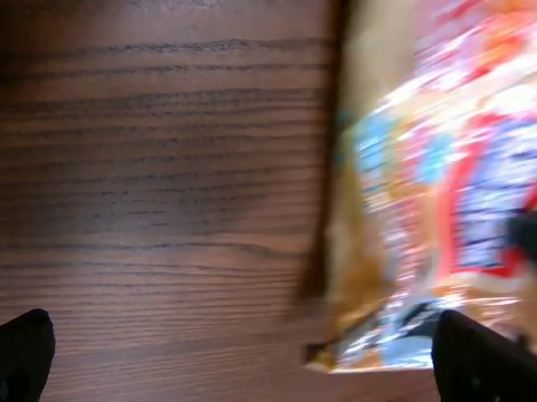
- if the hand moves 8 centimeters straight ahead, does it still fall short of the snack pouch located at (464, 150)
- No
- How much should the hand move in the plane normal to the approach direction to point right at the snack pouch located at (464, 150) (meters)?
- It's 0.089 meters to the right and 0.029 meters up.
